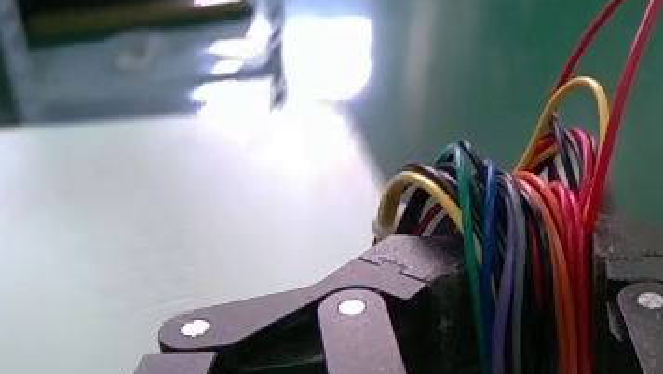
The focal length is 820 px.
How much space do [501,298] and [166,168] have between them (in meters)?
0.926

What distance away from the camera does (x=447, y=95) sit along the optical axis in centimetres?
241.3

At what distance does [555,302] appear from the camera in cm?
12.8

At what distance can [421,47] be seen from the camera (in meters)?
2.644

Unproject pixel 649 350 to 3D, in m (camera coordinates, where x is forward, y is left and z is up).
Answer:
(0.097, -0.040, -0.021)

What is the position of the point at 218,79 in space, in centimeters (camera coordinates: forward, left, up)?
(178.4, 22.3, 22.5)

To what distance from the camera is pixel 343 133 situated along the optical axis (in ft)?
3.539

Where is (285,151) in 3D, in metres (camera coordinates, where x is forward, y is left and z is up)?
(1.049, 0.052, 0.044)

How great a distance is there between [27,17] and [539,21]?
1716mm

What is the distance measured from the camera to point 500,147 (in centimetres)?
220.4

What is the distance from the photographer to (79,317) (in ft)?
2.771

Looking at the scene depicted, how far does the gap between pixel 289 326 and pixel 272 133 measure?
0.968 metres

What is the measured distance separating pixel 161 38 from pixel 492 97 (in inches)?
41.06

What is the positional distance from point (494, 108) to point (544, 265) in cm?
229.4

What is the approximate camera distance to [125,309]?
848mm

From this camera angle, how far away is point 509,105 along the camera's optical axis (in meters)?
2.380

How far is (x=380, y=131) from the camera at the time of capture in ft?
7.428
